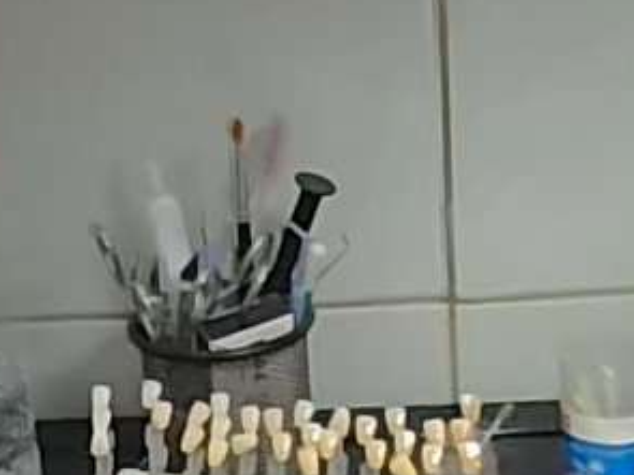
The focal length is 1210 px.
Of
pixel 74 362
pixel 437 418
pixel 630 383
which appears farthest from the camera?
pixel 74 362

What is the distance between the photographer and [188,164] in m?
0.644

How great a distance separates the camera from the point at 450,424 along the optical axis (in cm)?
48.6

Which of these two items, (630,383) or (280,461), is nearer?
(280,461)

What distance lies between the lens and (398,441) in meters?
0.489

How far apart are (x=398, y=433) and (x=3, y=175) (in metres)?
0.231

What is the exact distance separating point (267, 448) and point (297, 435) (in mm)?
14

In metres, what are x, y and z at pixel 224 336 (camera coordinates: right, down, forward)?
(-0.042, 0.044, 0.542)

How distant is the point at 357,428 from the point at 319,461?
0.067 feet

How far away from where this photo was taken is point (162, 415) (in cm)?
51.7

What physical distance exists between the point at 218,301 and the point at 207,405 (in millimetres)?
61

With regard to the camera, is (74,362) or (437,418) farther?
(74,362)

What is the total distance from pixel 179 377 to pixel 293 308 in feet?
0.211

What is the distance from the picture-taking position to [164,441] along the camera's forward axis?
51.4 centimetres

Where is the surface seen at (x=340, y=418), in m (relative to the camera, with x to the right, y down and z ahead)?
(0.009, 0.074, 0.497)

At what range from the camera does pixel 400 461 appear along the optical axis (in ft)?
1.595

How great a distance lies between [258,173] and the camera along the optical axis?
0.593 m

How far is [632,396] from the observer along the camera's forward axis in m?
0.567

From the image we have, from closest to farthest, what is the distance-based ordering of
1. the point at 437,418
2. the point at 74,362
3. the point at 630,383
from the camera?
1. the point at 437,418
2. the point at 630,383
3. the point at 74,362

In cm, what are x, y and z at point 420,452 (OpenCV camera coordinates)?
(4.1, 8.5, 48.6)

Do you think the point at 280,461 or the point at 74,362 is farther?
the point at 74,362

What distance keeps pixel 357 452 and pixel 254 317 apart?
0.089m

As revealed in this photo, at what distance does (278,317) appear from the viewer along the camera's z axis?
0.554m
